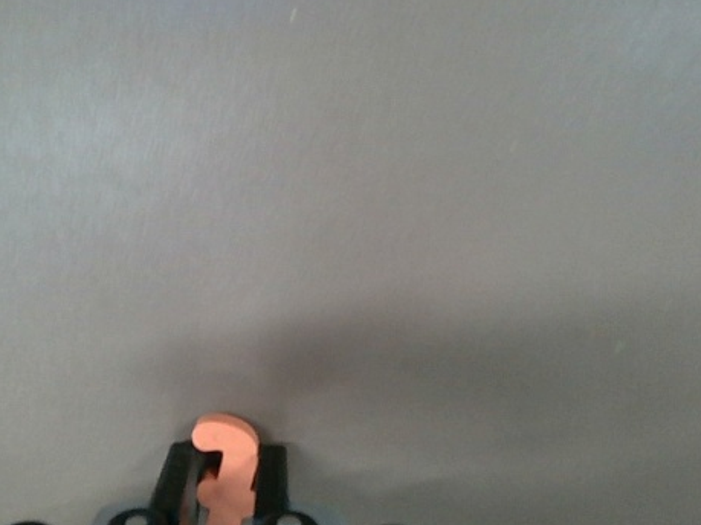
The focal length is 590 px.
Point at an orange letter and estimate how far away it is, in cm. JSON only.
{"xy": [226, 470], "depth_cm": 14.9}
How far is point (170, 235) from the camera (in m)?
0.16
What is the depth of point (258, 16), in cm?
16.1
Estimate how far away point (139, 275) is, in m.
0.16
